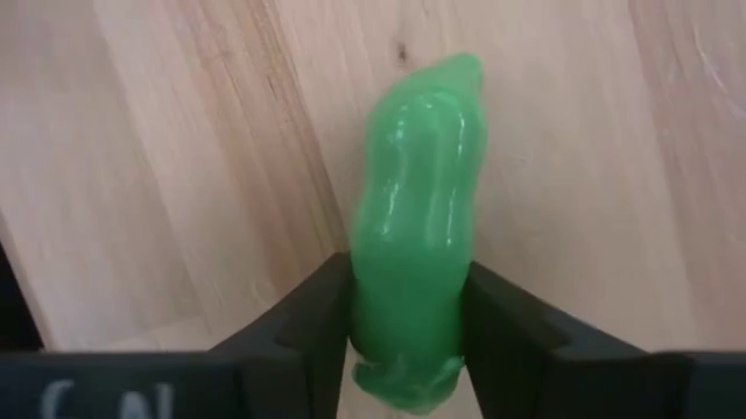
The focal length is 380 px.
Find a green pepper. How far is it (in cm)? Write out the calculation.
Position in the image: (415, 279)
Edges: (353, 225), (471, 236)
Size in pixels = √((471 - 353)² + (236 - 225)²) = 119 px
True size ≈ 2.6 cm
Depth = focal length × true size / size in pixels = 380 × 2.6 / 119 = 8.3 cm
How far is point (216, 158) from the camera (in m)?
0.095
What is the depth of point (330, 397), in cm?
7.3
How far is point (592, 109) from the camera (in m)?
0.098
